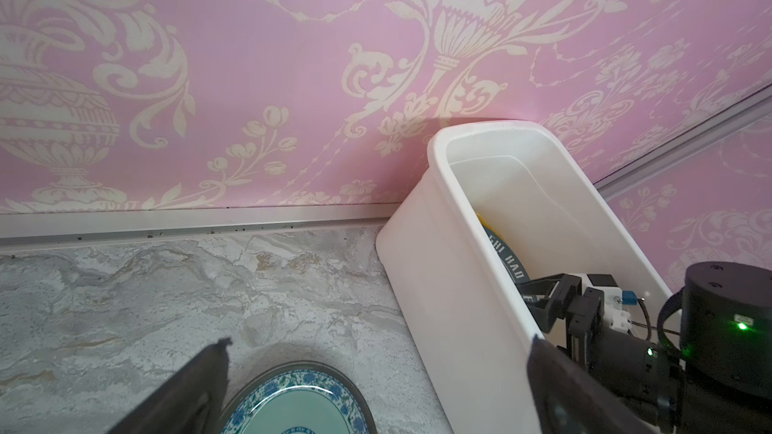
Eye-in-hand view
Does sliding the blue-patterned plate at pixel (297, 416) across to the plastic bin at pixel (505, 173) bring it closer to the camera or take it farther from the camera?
Farther.
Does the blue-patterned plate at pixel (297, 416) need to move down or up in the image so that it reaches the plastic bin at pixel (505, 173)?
Up.
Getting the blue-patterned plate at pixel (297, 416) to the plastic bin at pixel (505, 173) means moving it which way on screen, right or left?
Right.
